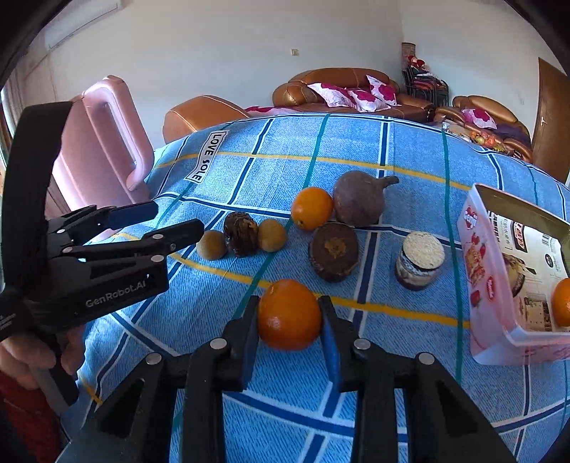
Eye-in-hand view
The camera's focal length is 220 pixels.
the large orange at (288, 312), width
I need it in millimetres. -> approx. 30 millimetres
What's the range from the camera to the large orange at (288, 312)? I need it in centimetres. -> approx. 9.6 centimetres
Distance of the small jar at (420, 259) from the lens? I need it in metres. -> approx. 0.122 metres
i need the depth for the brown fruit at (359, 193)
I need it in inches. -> approx. 6.3 inches
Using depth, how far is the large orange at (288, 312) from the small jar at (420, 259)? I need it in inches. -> approx. 3.6 inches
